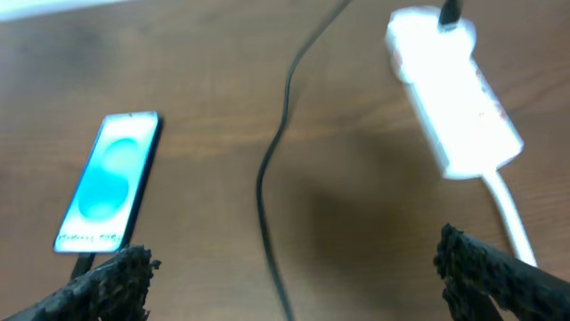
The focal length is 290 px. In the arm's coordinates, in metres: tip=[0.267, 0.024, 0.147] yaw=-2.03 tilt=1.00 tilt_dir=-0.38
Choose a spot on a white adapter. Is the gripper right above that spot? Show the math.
White adapter: at (474, 138)
Where the gripper would land: (305, 311)
Offset right in the image ≈ 0.157 m
Offset up in the image ≈ 0.134 m
Image right, in the arm's axes = (cos(yaw), sin(yaw)) = (cos(-2.03), sin(-2.03)) = (-0.443, -0.896)
Image up, in the arm's axes = (-sin(yaw), cos(yaw)) = (0.896, -0.443)
Move = offset right × image right + offset up × image up = 0.157 × (-0.443, -0.896) + 0.134 × (0.896, -0.443) = (0.051, -0.200) m
Goal = tip + move = (0.267, 0.024) + (0.051, -0.200) = (0.318, -0.176) m
Length of the move = √(0.051² + (-0.200)²) = 0.206 m
Lined up (within 0.02 m)? 0.206 ≥ 0.02, so no
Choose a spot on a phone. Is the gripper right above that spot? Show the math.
Phone: at (98, 224)
Where the gripper would land: (305, 311)
Offset right in the image ≈ -0.198 m
Offset up in the image ≈ 0.073 m
Image right, in the arm's axes = (cos(yaw), sin(yaw)) = (cos(-2.03), sin(-2.03)) = (-0.443, -0.896)
Image up, in the arm's axes = (-sin(yaw), cos(yaw)) = (0.896, -0.443)
Move = offset right × image right + offset up × image up = -0.198 × (-0.443, -0.896) + 0.073 × (0.896, -0.443) = (0.153, 0.145) m
Goal = tip + move = (0.267, 0.024) + (0.153, 0.145) = (0.420, 0.169) m
Length of the move = √(0.153² + 0.145²) = 0.211 m
Lined up (within 0.02 m)? 0.211 ≥ 0.02, so no
